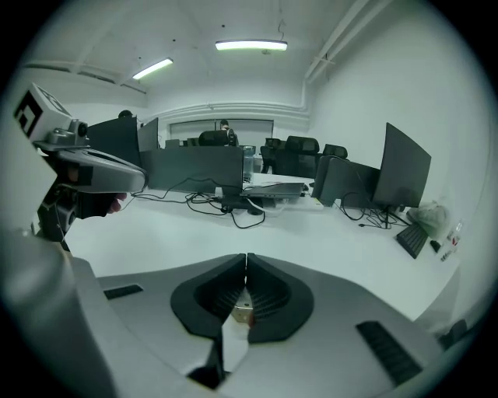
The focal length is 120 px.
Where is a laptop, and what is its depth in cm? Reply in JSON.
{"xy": [294, 193], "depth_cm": 43.5}
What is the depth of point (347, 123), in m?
1.373
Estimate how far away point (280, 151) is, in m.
1.144
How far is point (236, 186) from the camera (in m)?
0.550
